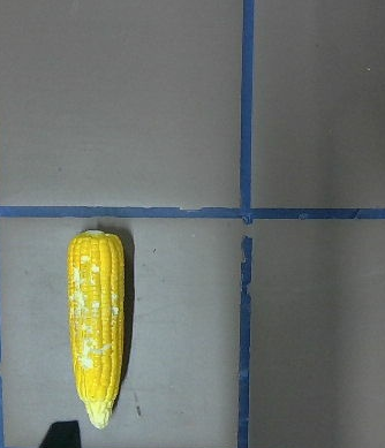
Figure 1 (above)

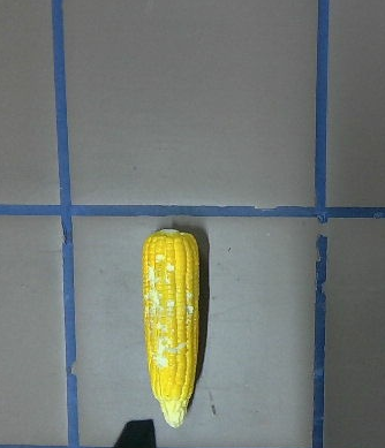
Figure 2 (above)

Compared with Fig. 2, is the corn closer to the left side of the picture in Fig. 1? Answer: yes
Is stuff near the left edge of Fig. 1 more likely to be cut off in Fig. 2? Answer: no
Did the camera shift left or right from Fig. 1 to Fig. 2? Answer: left
